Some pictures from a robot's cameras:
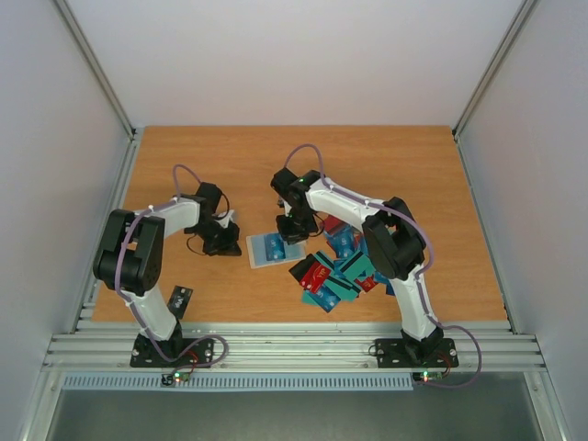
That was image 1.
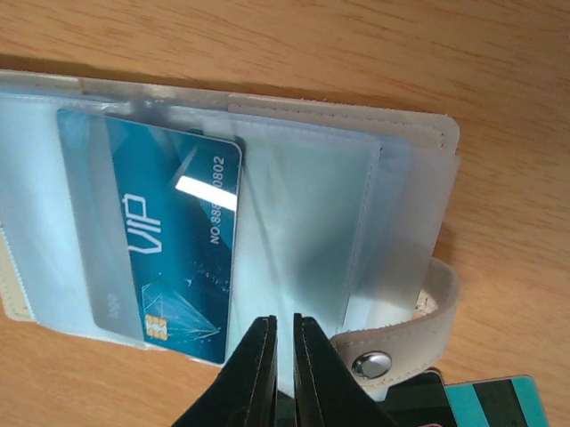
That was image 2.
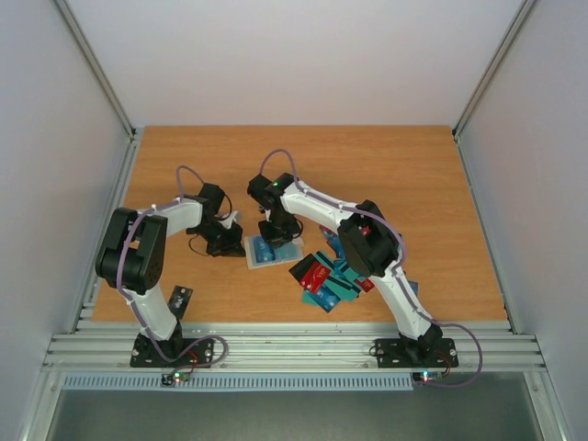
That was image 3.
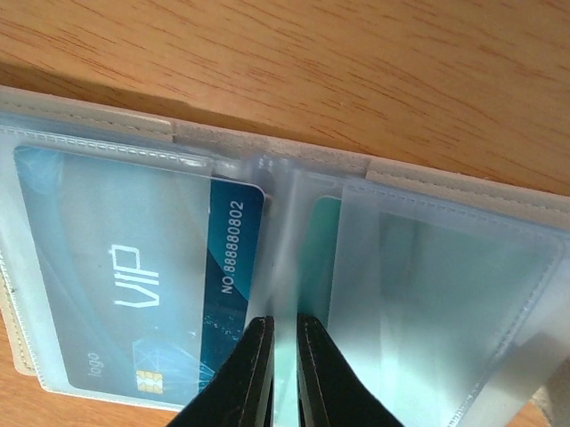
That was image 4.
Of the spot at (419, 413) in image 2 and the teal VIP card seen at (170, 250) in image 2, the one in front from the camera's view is the teal VIP card seen at (170, 250) in image 2.
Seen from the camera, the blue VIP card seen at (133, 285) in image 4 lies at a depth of 9 cm.
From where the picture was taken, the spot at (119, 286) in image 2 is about 12 cm away.
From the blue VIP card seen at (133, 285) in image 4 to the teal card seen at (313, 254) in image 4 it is 5 cm.
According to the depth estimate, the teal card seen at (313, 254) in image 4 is 8 cm from the camera.
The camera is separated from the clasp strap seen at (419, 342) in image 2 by 8 cm.
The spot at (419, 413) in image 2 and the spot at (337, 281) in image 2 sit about 8 cm from each other.
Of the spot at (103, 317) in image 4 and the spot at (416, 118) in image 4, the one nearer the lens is the spot at (416, 118) in image 4.
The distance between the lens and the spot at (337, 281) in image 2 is 10 cm.
